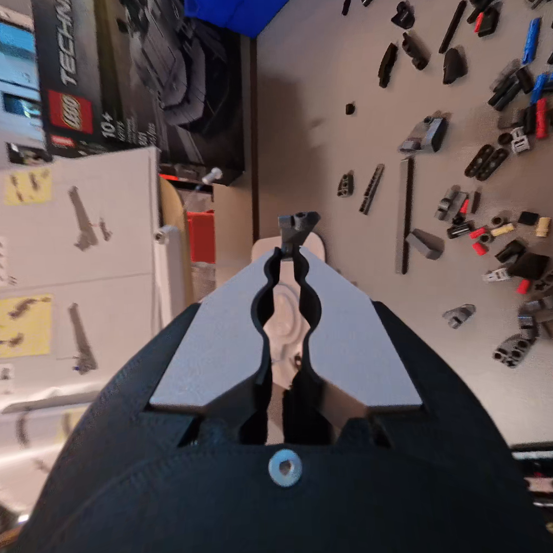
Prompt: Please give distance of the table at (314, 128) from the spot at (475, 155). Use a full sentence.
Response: The table at (314, 128) and the spot at (475, 155) are 19.1 centimeters apart.

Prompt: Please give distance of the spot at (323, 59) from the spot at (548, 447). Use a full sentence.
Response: The spot at (323, 59) and the spot at (548, 447) are 41.1 centimeters apart.

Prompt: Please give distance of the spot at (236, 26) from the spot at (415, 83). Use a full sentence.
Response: The spot at (236, 26) and the spot at (415, 83) are 31.0 centimeters apart.

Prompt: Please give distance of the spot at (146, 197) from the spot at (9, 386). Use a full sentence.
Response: The spot at (146, 197) and the spot at (9, 386) are 23.4 centimeters apart.

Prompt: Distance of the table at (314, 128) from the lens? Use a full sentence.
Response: In camera coordinates, the table at (314, 128) has a depth of 33.2 centimeters.

